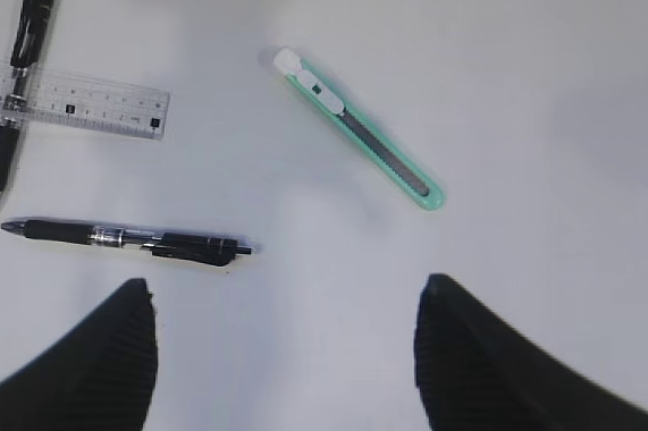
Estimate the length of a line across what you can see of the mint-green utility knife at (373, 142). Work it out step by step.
Actual size ≈ 12.8 cm
Edges: (278, 52), (440, 206)
Apparent size = sqrt((440 - 278)^2 + (206 - 52)^2) = 224 px
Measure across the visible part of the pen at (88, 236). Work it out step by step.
Actual size ≈ 14.5 cm
Edges: (1, 226), (247, 255)
Apparent size = sqrt((247 - 1)^2 + (255 - 226)^2) = 248 px
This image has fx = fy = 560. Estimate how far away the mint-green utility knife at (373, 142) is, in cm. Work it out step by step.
Depth = focal length * actual size / apparent size = 560 * 12.8 / 224 = 32.0 cm
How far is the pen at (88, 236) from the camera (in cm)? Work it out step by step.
Depth = focal length * actual size / apparent size = 560 * 14.5 / 248 = 32.7 cm
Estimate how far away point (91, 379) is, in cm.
8.4
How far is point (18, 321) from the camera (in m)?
0.33
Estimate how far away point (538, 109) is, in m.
0.33
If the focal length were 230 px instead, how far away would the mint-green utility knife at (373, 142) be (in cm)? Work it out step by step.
Depth = focal length * actual size / apparent size = 230 * 12.8 / 224 = 13.1 cm
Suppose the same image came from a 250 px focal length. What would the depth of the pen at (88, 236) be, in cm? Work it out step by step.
Depth = focal length * actual size / apparent size = 250 * 14.5 / 248 = 14.6 cm
